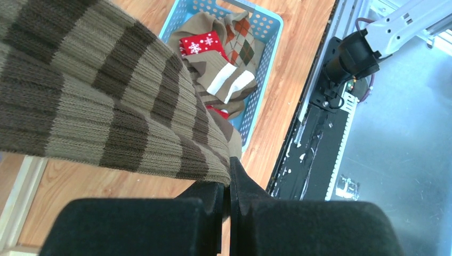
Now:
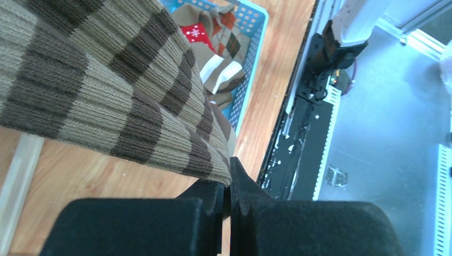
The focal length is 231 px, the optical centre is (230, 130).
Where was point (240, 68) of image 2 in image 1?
[253, 77]
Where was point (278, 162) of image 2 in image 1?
[288, 171]
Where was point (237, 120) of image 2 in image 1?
[249, 129]
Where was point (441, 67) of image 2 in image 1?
out of view
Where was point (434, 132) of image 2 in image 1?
out of view
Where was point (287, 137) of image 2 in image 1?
[298, 145]
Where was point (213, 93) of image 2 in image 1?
[225, 102]
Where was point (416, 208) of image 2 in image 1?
[433, 221]
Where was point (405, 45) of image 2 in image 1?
[432, 47]
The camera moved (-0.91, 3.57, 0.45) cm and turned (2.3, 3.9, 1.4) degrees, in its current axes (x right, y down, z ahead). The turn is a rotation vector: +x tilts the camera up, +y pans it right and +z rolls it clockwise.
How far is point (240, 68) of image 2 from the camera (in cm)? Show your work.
In image 1: (253, 77)
Lens distortion: small
Corrected for the turn = (253, 77) rotated by (-2.3, -3.9, -1.4) degrees = (236, 87)
Shift in y = 87 - 68 = 19 px
Pixels from centre = 87 - 130 = -43 px
Depth = (focal length * move down - pixels from centre * move ahead) / shift = (231 * 3.57 - (-43) * 0.45) / 19 = (824.67 - (-19.35)) / 19 = 844.02 / 19 = 44.4 cm
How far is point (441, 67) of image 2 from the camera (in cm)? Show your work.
In image 1: out of view, so can't triangulate
Estimated depth: about 70.1 cm
